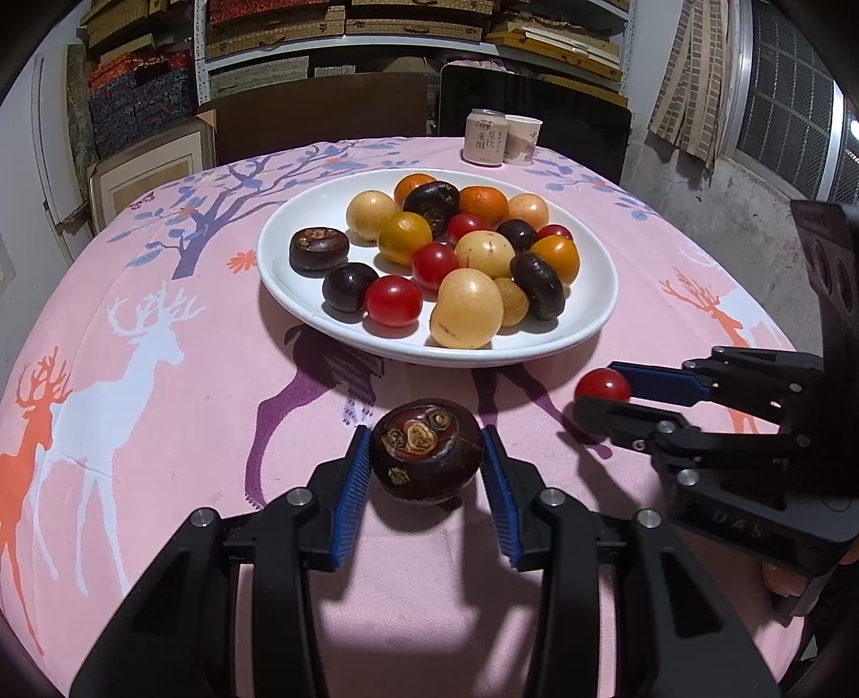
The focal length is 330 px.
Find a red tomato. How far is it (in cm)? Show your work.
Pixel: (395, 299)
Edge pixels: (365, 301), (422, 301)
Size in the image = 422 - 365 = 57 px
Actual size ≈ 2.9 cm
Distance from the camera = focal length * actual size / size in the image = 330 * 2.9 / 57 = 16.8 cm
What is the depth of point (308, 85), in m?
0.858
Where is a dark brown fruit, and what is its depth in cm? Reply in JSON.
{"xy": [314, 248], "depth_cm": 19.7}
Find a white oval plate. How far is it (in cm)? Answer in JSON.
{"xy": [323, 204], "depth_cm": 25.7}
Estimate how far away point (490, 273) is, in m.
0.192
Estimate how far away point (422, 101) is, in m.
1.011
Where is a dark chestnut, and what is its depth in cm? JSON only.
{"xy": [424, 446], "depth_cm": 10.5}
